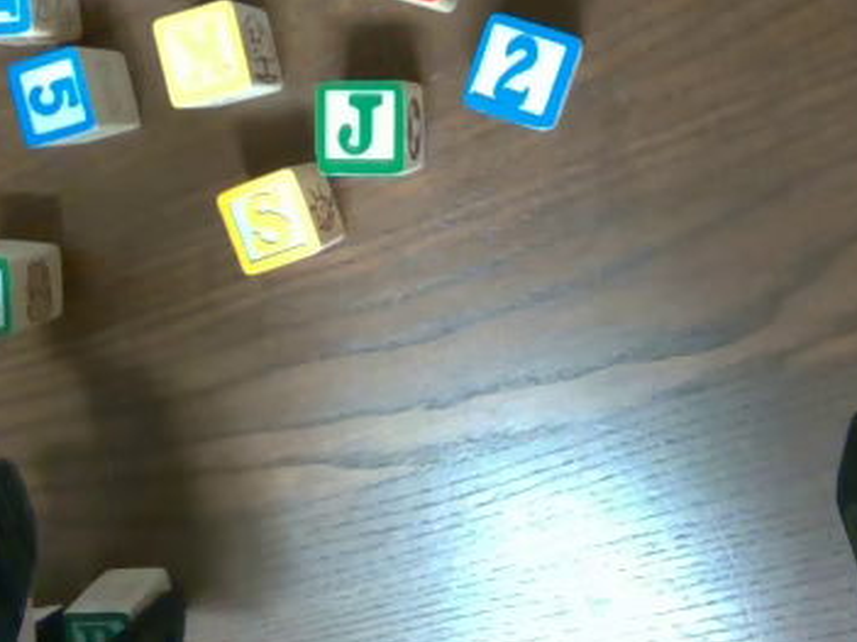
The real width of the yellow cube at pixel (279, 208) is roughly 4 centimeters.
The scene depth at the yellow cube at pixel (279, 208) is 27 centimeters.
The estimated depth of the green cube at pixel (372, 142) from the camera is 26 centimeters.
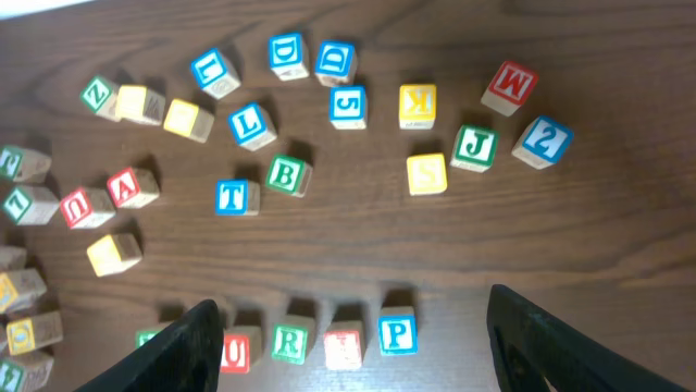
The real width of the yellow-topped end cube at pixel (426, 168) is roughly 3 centimeters.
The scene depth at the green cube at pixel (476, 139) is 29 centimeters.
The estimated depth of the yellow cube at pixel (417, 94) from the camera is 30 centimeters.
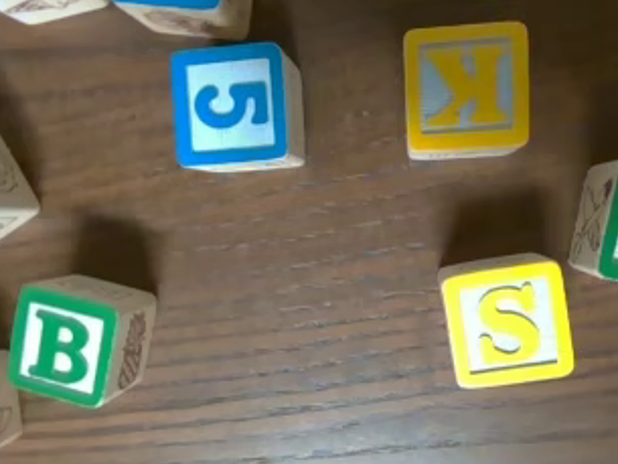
The scene depth at the yellow cube at pixel (503, 292) is 17 centimeters.
The estimated depth of the yellow-topped end cube at pixel (467, 59) from the camera is 16 centimeters.
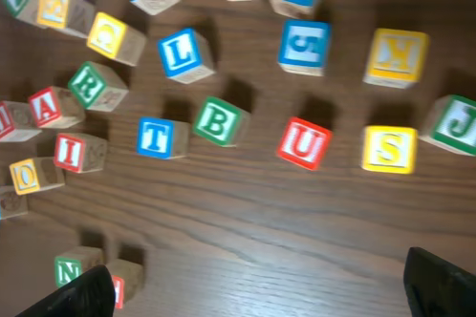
The scene depth at the green cube at pixel (223, 120) is 23 centimeters.
The estimated depth of the yellow-topped end cube at pixel (390, 141) from the camera is 20 centimeters.
